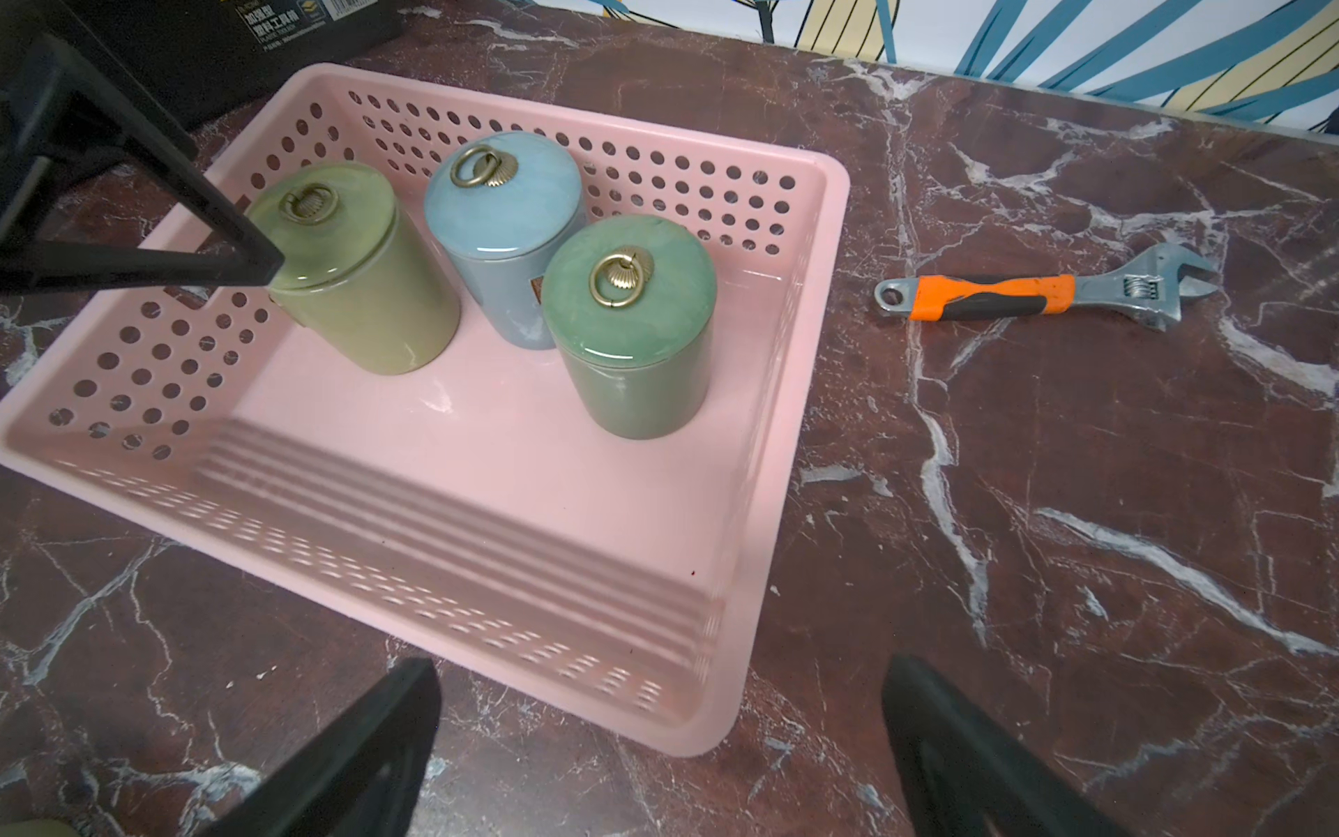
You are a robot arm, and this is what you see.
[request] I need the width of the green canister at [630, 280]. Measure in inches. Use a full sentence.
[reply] In reality, the green canister at [630, 280] is 2.8 inches wide.
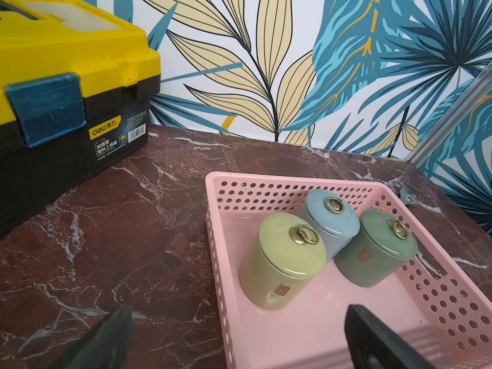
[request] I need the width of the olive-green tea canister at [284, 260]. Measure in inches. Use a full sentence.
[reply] In reality, the olive-green tea canister at [284, 260] is 2.7 inches wide.
